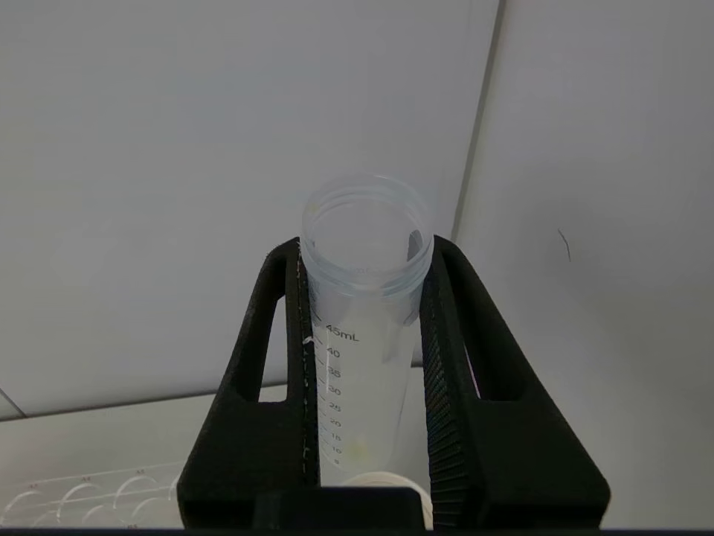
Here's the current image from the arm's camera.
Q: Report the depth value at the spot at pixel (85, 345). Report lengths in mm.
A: 387 mm.
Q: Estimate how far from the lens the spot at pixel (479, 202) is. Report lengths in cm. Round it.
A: 33 cm.
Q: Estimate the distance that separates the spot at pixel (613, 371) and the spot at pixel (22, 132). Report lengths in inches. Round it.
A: 13 in.
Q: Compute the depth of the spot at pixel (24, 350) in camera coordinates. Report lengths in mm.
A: 377 mm.
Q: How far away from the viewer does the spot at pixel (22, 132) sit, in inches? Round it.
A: 10 in.
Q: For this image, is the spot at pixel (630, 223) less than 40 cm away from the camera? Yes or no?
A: Yes.
